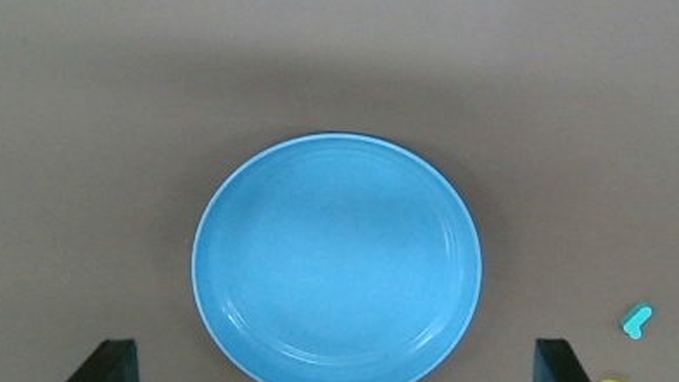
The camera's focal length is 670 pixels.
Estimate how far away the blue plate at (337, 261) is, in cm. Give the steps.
Physical size ≈ 19.8 cm
Edges: (192, 267), (481, 267)
Size in pixels = 481 - 192 = 289 px
Distance from the camera = focal length × physical size / size in pixels = 670 × 19.8 / 289 = 45.9 cm
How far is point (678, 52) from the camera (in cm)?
46.0
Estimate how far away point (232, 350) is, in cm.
46.9
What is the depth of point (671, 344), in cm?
50.4
